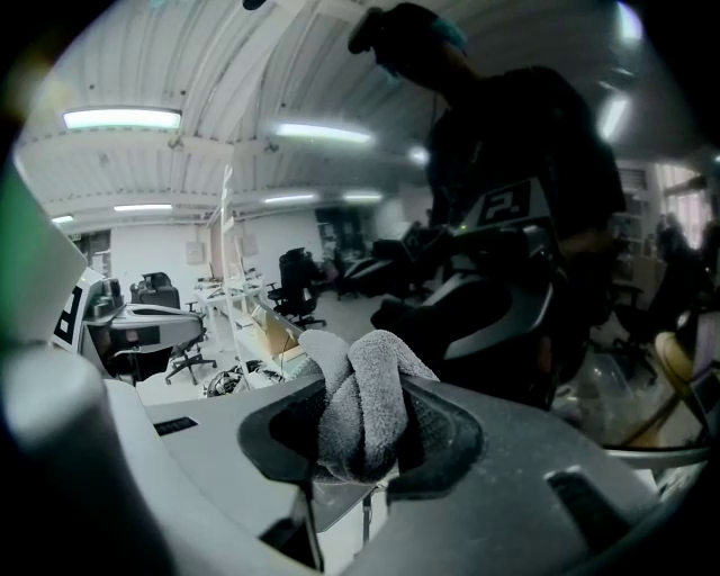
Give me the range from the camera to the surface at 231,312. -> 47.6 in or so.
